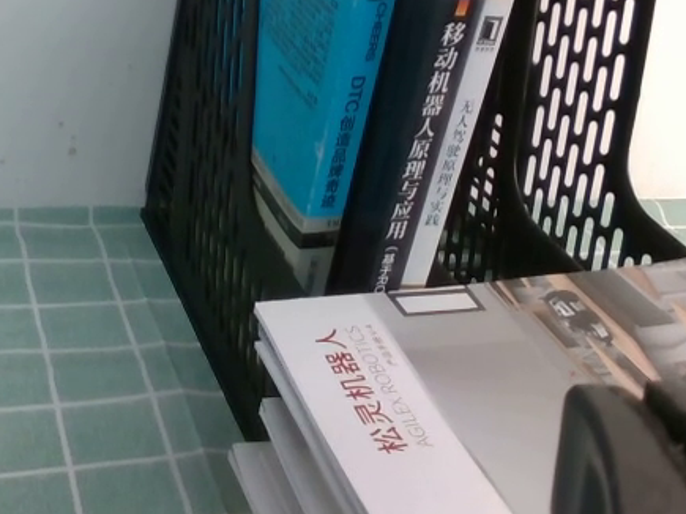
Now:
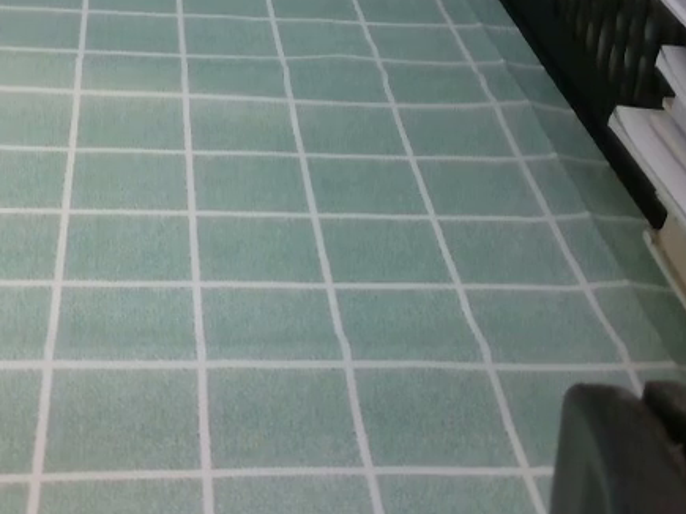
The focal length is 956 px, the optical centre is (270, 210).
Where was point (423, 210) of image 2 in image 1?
out of view
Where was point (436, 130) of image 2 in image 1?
[96, 430]
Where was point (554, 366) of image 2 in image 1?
out of view
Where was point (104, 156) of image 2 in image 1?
out of view
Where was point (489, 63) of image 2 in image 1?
[150, 346]
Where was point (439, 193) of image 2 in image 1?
[93, 509]
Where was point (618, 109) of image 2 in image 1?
[234, 447]
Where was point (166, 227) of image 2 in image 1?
out of view
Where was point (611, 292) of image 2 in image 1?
out of view
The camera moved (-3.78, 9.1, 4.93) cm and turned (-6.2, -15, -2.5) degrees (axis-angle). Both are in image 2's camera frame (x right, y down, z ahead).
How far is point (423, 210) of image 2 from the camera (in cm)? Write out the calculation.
In image 1: out of view, so can't triangulate
Depth ≈ 38.8 cm
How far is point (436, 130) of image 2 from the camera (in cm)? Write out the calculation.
In image 1: (96, 430)
Lens distortion: small
Corrected for the turn = (96, 430) rotated by (6.2, 15, 2.5) degrees = (342, 318)
Parallax in y = 318 − 130 = 188 px
Pixels from centre = 318 − 210 = 108 px
Depth = (focal length × move down − pixels from centre × move ahead) / parallax = (956 × 9.1 − 108 × 4.93) / 188 = (8699.6 − 532.44) / 188 = 8167.16 / 188 = 43.4 cm
